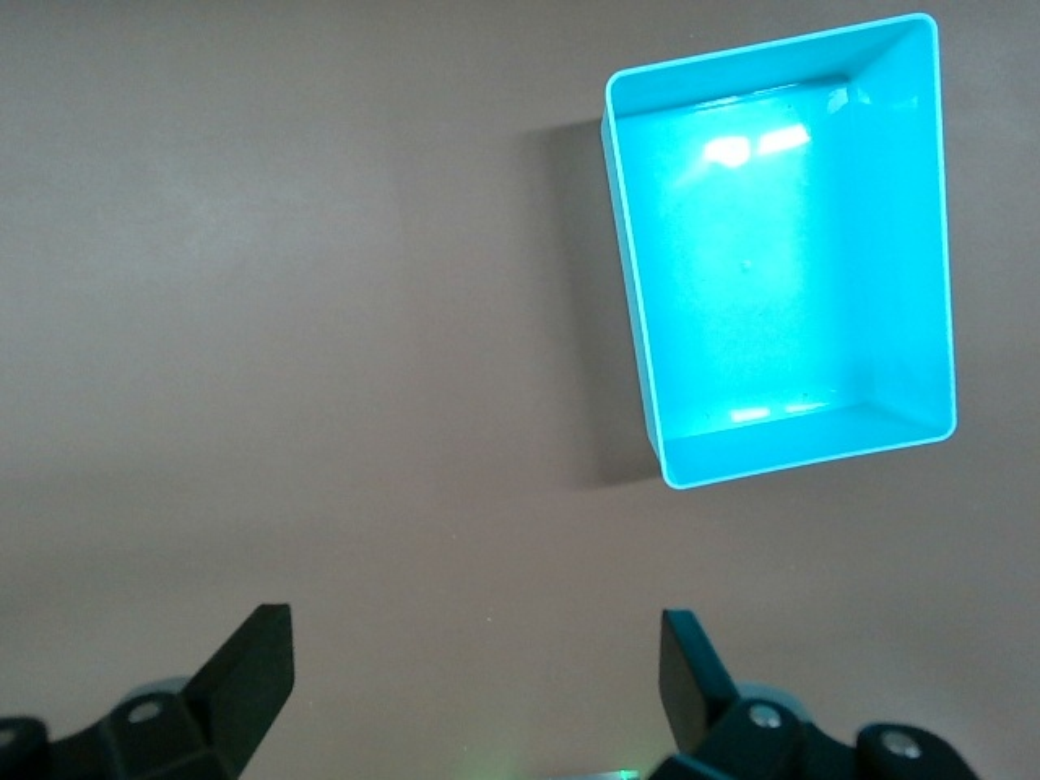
The distance from the camera to the bin at <780, 246> is 0.577 meters.
The span of the bin at <780, 246> from edge to edge is 0.248 meters.
